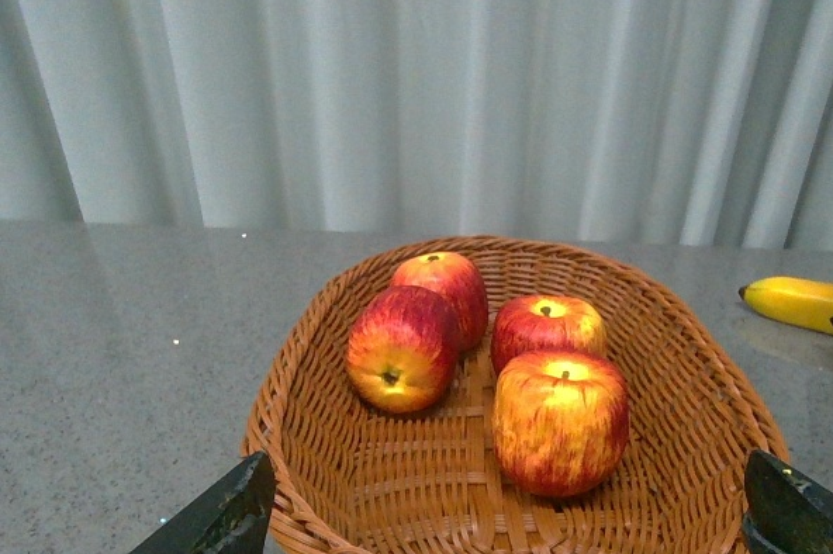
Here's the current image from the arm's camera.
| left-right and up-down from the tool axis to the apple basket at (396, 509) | 35mm to the left; 139mm down |
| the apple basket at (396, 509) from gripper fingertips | 187mm |
